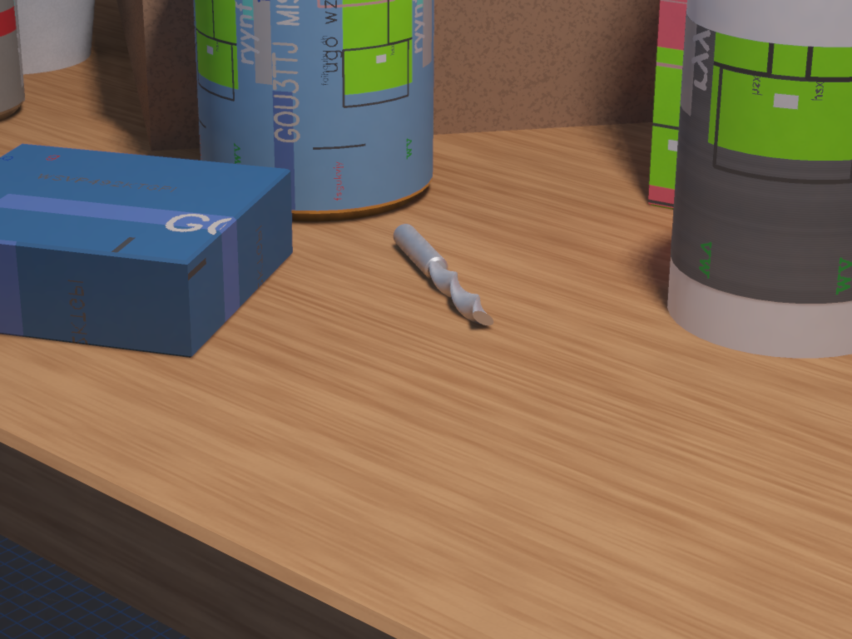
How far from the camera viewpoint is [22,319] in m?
0.459

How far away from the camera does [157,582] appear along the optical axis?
1.267ft

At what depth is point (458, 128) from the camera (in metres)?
0.627

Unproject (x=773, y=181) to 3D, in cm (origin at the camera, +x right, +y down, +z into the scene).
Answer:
(8.5, -3.4, 43.7)

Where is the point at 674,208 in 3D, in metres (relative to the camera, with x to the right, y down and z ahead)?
(0.065, -0.029, 0.470)

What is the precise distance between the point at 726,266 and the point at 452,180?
0.491 ft

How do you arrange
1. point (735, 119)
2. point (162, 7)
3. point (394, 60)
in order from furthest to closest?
point (162, 7), point (394, 60), point (735, 119)

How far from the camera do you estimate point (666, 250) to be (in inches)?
20.58

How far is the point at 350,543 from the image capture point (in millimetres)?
367

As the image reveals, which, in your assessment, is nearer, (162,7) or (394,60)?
(394,60)

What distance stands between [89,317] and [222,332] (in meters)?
0.035

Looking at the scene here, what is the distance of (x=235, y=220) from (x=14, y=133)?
18.6 cm

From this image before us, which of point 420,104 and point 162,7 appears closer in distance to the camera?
point 420,104

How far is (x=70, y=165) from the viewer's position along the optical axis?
508 mm

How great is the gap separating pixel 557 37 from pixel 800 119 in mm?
204

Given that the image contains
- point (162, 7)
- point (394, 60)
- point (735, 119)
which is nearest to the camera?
point (735, 119)

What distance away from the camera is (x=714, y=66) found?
17.22 inches

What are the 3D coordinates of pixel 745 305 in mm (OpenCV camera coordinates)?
(81, -3, 452)

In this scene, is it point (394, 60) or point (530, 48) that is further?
point (530, 48)

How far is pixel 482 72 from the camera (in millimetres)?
621

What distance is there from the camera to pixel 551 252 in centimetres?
52.1

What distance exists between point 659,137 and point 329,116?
4.05 inches
